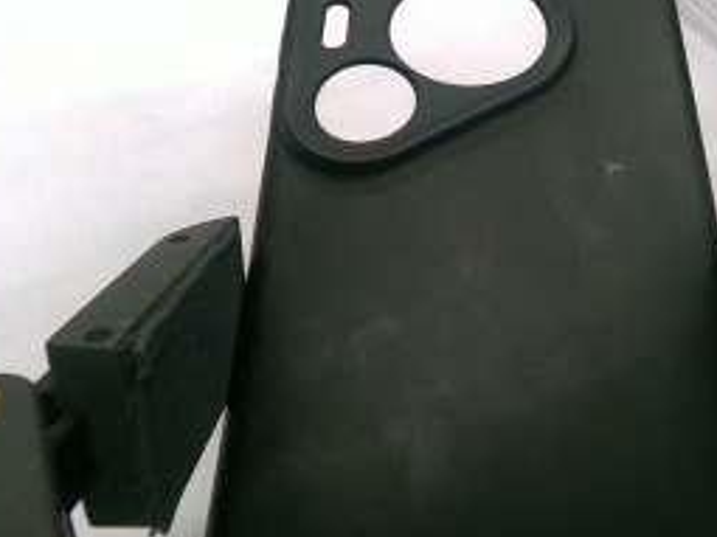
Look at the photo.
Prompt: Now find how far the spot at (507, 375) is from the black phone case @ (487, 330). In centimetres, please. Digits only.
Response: 0.7

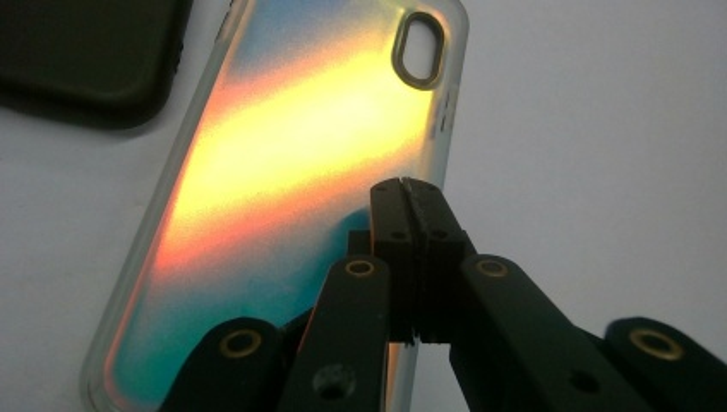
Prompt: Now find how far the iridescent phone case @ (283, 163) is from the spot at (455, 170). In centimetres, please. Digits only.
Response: 6.0

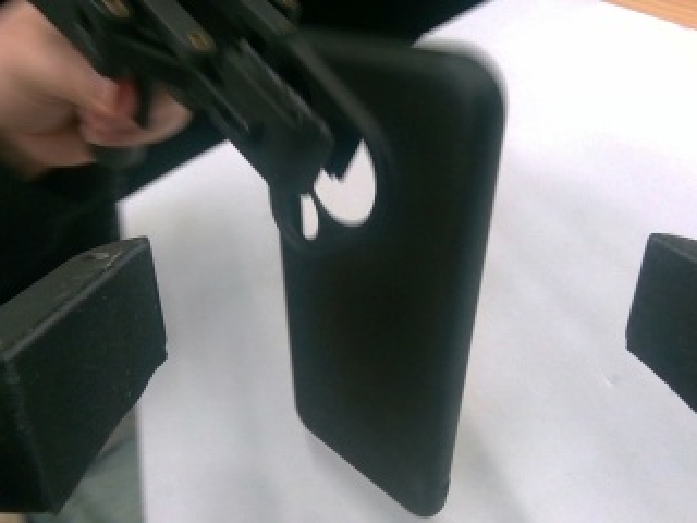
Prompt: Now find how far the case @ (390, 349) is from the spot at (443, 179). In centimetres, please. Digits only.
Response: 7.0

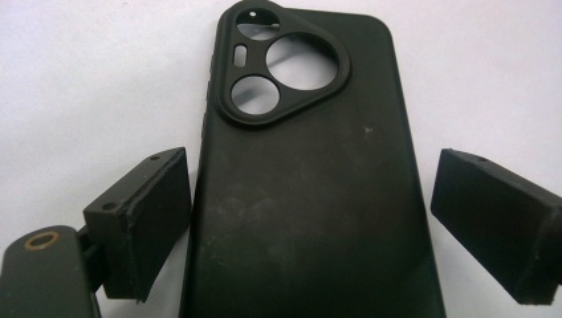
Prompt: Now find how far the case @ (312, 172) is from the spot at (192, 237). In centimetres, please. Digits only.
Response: 4.1

